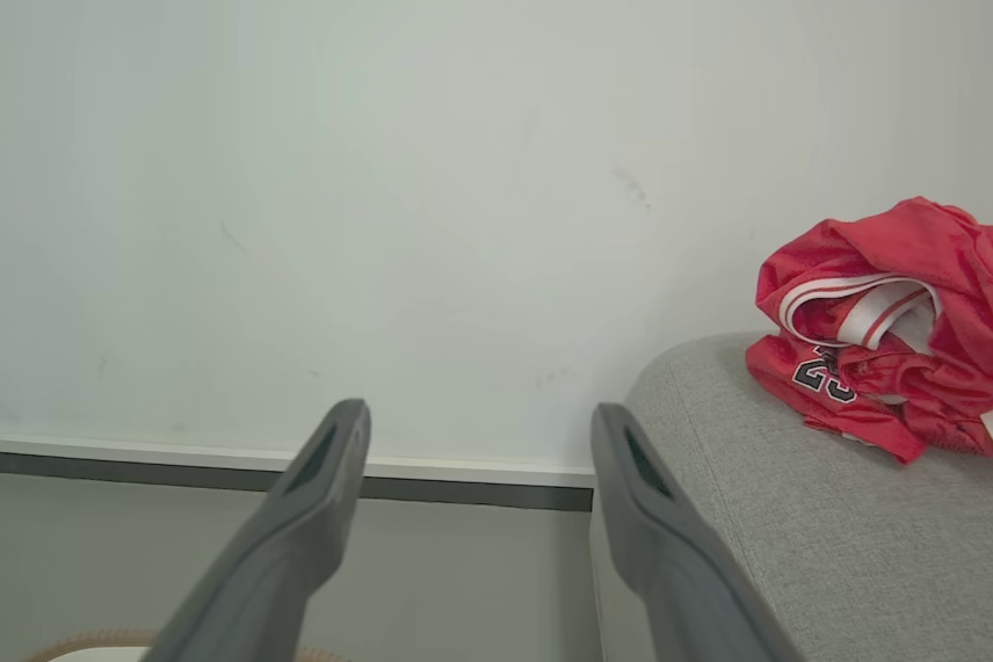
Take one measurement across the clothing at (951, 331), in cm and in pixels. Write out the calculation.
Actual size ≈ 13.3 cm
Edge pixels: (943, 206), (959, 449)
Size in the image = √((959 - 943)² + (449 - 206)²) = 244 px
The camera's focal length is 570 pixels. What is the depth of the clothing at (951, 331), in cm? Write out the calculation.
Distance = focal length × actual size / size in the image = 570 × 13.3 / 244 = 31.1 cm
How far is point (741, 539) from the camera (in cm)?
30.1
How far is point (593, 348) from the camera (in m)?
0.65
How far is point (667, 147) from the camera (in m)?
0.53
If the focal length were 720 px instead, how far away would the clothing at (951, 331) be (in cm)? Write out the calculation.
Distance = focal length × actual size / size in the image = 720 × 13.3 / 244 = 39.2 cm
